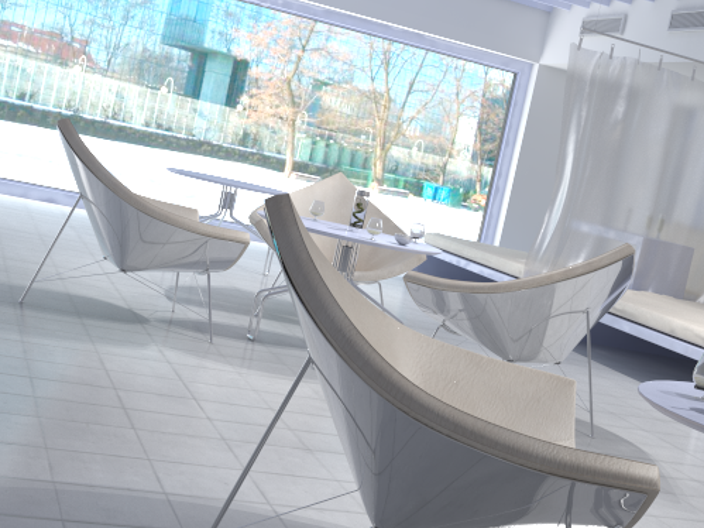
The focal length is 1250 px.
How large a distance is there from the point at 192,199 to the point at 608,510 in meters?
10.1

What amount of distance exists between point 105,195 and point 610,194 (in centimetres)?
406

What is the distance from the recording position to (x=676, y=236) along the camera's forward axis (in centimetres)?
828

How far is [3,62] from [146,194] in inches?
65.9

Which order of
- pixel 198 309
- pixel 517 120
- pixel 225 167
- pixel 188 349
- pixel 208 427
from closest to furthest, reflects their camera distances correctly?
1. pixel 208 427
2. pixel 188 349
3. pixel 198 309
4. pixel 517 120
5. pixel 225 167

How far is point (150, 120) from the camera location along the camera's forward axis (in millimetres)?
11698

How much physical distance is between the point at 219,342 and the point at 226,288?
5.89ft

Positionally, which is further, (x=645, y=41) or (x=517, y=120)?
(x=517, y=120)

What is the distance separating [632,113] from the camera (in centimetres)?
797

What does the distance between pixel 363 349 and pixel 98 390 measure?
1.99m

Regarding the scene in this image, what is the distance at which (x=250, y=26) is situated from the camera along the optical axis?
1183 centimetres

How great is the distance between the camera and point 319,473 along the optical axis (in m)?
3.41

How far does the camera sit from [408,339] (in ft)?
9.07

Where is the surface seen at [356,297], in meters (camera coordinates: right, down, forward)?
(0.01, 0.07, 2.66)

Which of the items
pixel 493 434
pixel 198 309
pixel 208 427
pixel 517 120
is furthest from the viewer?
pixel 517 120

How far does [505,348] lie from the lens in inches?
188

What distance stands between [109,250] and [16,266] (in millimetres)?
1195

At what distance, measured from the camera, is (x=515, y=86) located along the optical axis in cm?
1094

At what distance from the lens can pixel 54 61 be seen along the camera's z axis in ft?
37.4

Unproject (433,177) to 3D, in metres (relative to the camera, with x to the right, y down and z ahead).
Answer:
(0.83, -0.87, 12.57)

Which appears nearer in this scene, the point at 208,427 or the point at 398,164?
the point at 208,427

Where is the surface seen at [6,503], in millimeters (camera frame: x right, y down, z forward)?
(-709, 494, 2675)

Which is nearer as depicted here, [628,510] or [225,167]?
[628,510]
